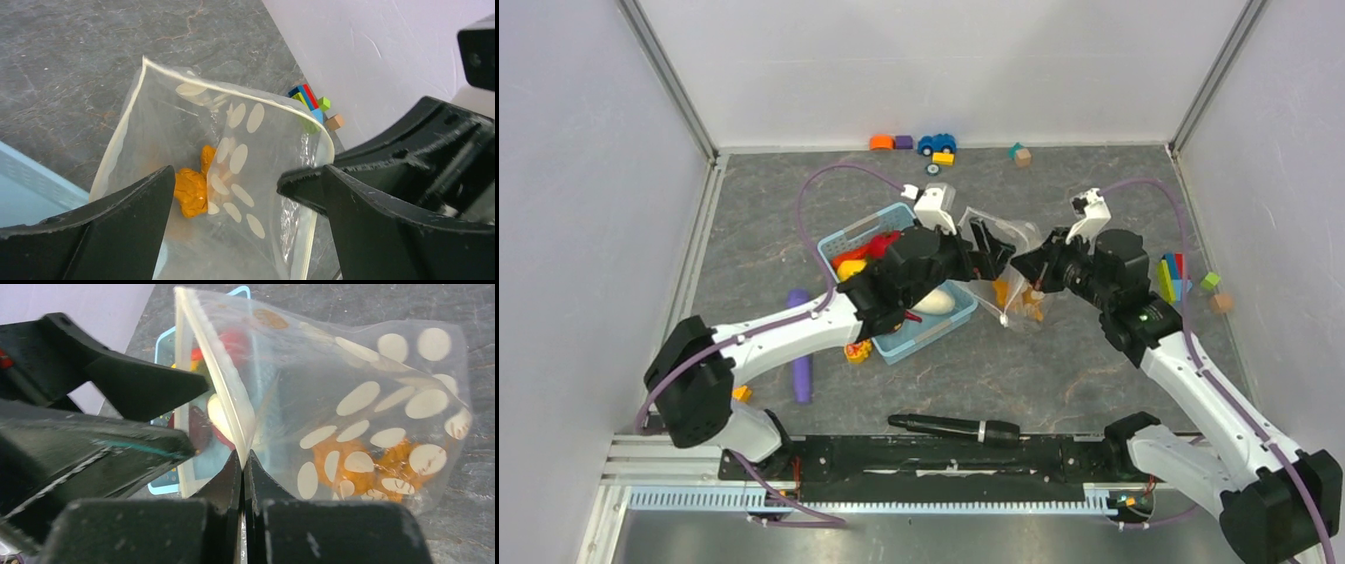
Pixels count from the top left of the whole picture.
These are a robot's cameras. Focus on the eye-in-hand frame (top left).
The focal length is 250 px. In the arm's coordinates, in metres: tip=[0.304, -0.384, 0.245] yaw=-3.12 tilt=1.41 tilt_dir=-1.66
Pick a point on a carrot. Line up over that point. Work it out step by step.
Carrot: pixel (191, 192)
Going straight down, the gripper lands at: (149, 227)
Gap right in the image ~ 0.035 m
Gap up in the image ~ 0.040 m
Image right, in the arm's axes = (cos(yaw), sin(yaw)) = (cos(-3.12), sin(-3.12)) = (-1.000, -0.022)
Image up, in the arm's axes = (-sin(yaw), cos(yaw)) = (0.022, -1.000)
Move = gap right * image right + gap up * image up = 0.035 * (-1.000, -0.022) + 0.040 * (0.022, -1.000) = (-0.034, -0.041) m
Goal = tip + move = (0.304, -0.384) + (-0.034, -0.041) = (0.270, -0.425) m
Length of the move = sqrt((-0.034)**2 + (-0.041)**2) = 0.053 m
Lined up before moving (within 0.02 m)? 0.053 >= 0.02, so no
